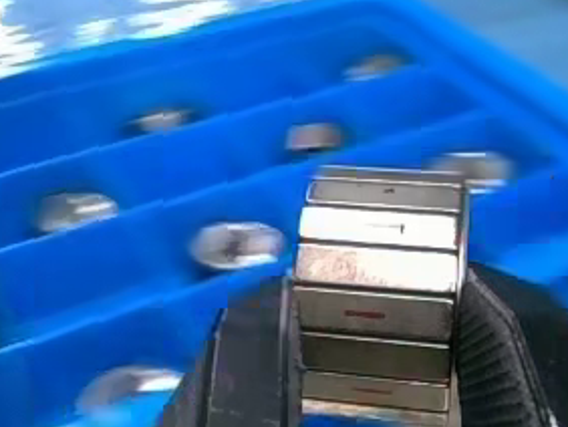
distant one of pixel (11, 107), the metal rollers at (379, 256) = pixel (11, 107)
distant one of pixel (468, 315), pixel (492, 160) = pixel (492, 160)
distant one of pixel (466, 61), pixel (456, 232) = pixel (466, 61)
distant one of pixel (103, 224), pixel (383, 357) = pixel (103, 224)
